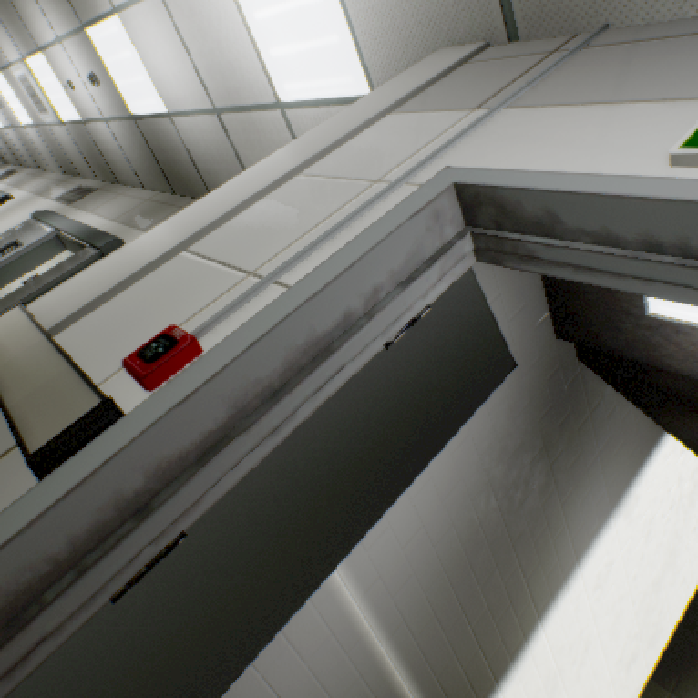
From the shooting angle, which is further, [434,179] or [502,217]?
[434,179]

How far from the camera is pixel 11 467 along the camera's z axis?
1.23m

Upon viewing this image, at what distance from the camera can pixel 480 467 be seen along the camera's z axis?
3413 mm

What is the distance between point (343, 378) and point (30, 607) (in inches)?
29.1

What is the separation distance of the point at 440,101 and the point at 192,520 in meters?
1.68

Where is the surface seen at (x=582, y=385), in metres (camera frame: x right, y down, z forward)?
(1.53, 0.21, 3.95)

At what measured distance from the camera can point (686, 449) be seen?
5507 mm

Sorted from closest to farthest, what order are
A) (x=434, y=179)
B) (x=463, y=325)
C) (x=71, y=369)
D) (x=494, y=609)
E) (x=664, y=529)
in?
(x=71, y=369)
(x=434, y=179)
(x=463, y=325)
(x=494, y=609)
(x=664, y=529)

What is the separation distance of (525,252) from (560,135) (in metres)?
0.37

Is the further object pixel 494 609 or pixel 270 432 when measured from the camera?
pixel 494 609

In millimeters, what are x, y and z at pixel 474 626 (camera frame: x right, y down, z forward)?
(745, 1613, 3811)

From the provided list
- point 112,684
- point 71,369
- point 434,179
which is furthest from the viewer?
point 434,179

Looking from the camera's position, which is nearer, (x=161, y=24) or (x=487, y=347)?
(x=487, y=347)

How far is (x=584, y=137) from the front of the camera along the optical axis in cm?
146

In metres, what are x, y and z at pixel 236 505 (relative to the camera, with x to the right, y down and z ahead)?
(-0.25, 0.33, 1.32)

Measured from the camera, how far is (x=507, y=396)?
341cm

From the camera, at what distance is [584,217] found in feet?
4.11

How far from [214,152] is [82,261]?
5.87 feet

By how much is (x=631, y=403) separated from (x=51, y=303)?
4.11m

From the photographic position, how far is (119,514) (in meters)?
1.14

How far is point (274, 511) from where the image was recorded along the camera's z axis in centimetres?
138

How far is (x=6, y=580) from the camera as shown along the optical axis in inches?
40.9

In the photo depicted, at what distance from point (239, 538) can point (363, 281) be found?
2.06 ft
